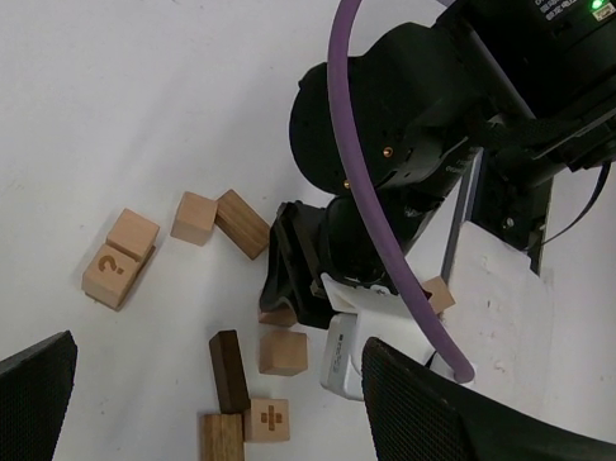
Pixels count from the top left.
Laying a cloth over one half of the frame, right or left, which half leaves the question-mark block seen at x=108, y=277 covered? Left.
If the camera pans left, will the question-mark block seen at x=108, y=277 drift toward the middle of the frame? Yes.
